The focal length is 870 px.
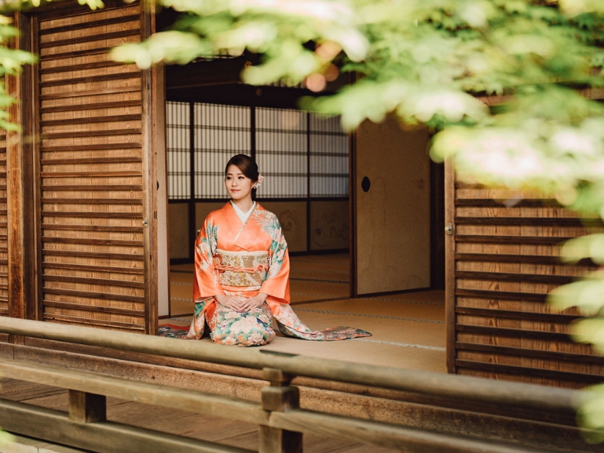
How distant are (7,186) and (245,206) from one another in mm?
1674

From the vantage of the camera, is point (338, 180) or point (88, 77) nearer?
point (88, 77)

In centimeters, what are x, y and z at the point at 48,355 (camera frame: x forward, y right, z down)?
(573, -169, 86)

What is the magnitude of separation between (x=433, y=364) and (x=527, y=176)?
3247 millimetres

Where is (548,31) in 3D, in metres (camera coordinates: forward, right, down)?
(2.20, 0.61, -0.48)

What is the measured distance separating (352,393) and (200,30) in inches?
105

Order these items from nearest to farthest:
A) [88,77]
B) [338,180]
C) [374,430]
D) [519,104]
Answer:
[519,104], [374,430], [88,77], [338,180]

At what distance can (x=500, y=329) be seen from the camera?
418 centimetres

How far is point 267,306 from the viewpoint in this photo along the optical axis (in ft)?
18.8

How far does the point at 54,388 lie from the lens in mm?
5363

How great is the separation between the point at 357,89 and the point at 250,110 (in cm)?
1150

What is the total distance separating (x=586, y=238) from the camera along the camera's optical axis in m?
2.06

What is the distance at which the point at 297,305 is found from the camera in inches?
299

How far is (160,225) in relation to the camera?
260 inches

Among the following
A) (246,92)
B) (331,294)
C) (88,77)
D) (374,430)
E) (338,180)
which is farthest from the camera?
(338,180)

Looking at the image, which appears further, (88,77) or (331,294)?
(331,294)

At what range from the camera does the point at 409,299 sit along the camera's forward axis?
27.1ft

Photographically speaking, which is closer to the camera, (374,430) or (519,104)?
(519,104)

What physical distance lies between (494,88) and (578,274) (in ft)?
6.26

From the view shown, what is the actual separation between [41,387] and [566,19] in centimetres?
410

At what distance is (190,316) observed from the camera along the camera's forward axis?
22.8ft

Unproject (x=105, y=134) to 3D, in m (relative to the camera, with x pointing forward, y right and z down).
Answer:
(5.54, -1.26, -0.59)

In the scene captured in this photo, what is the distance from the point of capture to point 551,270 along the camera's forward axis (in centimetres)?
402
